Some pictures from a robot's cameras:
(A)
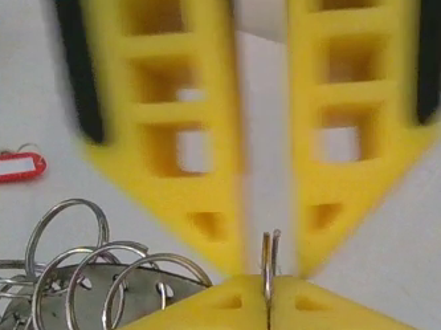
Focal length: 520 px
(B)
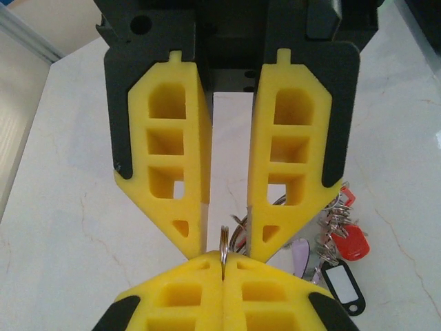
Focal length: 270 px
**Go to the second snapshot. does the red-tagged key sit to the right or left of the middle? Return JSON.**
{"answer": "right"}

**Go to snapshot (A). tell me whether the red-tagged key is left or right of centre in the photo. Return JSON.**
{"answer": "left"}

